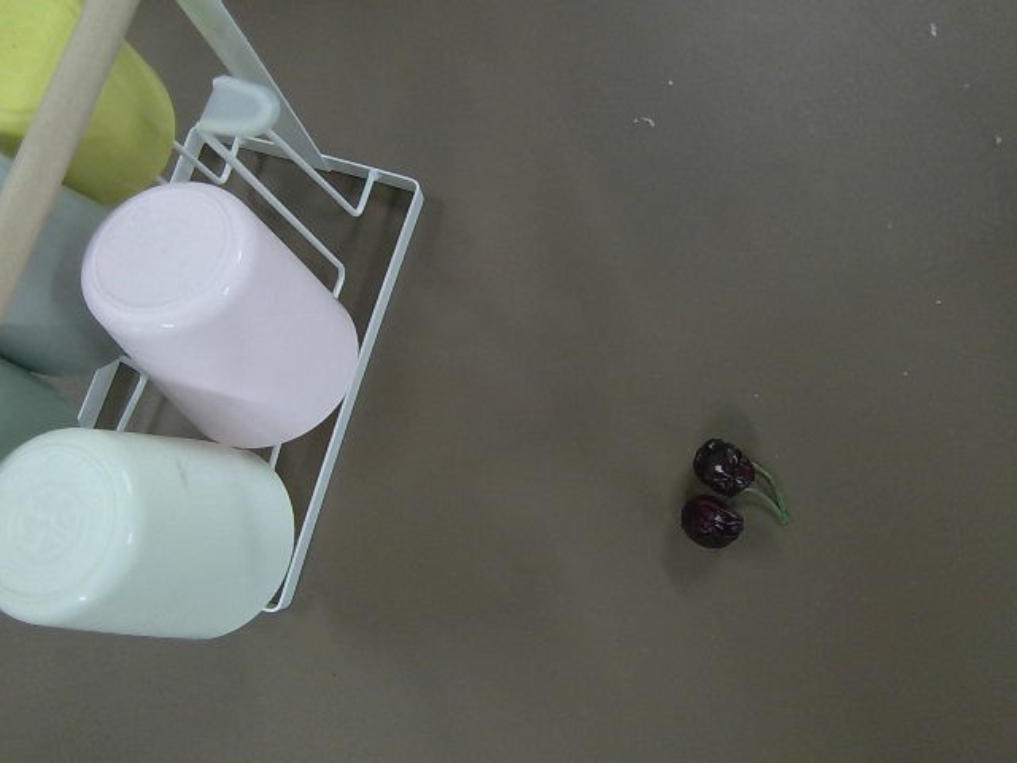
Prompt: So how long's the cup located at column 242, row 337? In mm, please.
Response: about 99 mm

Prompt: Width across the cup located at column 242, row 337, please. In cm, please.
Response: about 6.0 cm

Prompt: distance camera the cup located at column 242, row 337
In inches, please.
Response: about 9.2 in

